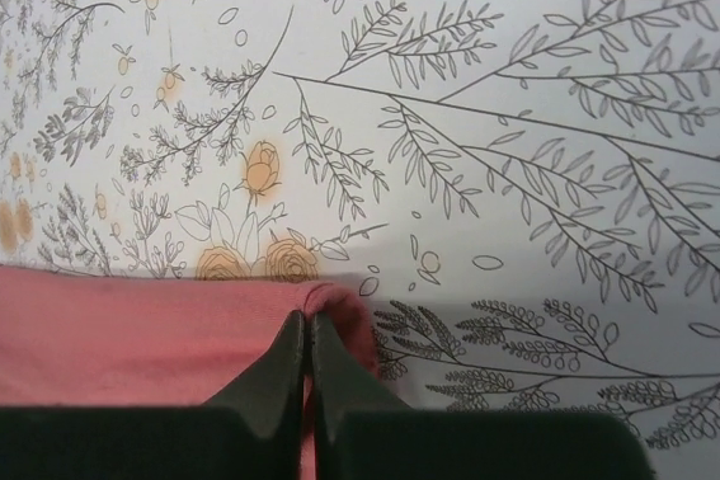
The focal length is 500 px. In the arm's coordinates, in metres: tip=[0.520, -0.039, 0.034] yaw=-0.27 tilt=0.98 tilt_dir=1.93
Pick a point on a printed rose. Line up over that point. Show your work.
Printed rose: pixel (290, 262)
Going straight down, the gripper lands at: (337, 311)
Offset right in the picture: about -0.026 m
Offset up in the picture: about 0.012 m
Picture right, in the arm's axes = (cos(yaw), sin(yaw)) = (cos(-0.27), sin(-0.27)) = (0.964, -0.267)
Picture up, in the arm's axes = (-sin(yaw), cos(yaw)) = (0.267, 0.964)
Move = offset right * picture right + offset up * picture up = -0.026 * (0.964, -0.267) + 0.012 * (0.267, 0.964) = (-0.022, 0.019) m
Goal = tip + move = (0.520, -0.039) + (-0.022, 0.019) = (0.498, -0.020) m
Length of the move = sqrt((-0.022)^2 + 0.019^2) = 0.029 m
Already lined up (within 0.02 m)? 0.029 >= 0.02, so no
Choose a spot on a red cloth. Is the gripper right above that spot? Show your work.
Red cloth: pixel (13, 335)
Going straight down, the gripper lands at: (337, 311)
Offset right in the picture: about -0.331 m
Offset up in the picture: about -0.077 m
Picture right, in the arm's axes = (cos(yaw), sin(yaw)) = (cos(-0.27), sin(-0.27)) = (0.964, -0.267)
Picture up, in the arm's axes = (-sin(yaw), cos(yaw)) = (0.267, 0.964)
Move = offset right * picture right + offset up * picture up = -0.331 * (0.964, -0.267) + (-0.077) * (0.267, 0.964) = (-0.340, 0.014) m
Goal = tip + move = (0.520, -0.039) + (-0.340, 0.014) = (0.180, -0.025) m
Length of the move = sqrt((-0.340)^2 + 0.014^2) = 0.340 m
Lined up (within 0.02 m)? 0.340 >= 0.02, so no
